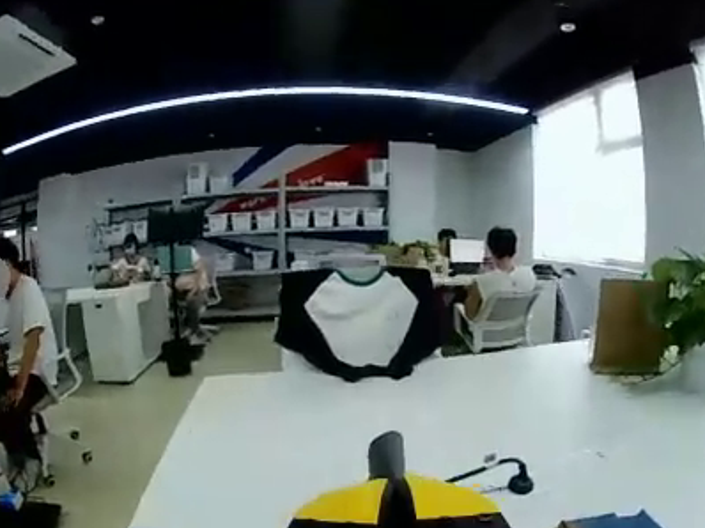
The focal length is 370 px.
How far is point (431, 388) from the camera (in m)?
0.848
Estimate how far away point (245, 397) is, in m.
0.767
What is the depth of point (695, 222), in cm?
200.0
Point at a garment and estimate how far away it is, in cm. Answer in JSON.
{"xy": [355, 326], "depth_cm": 102.5}
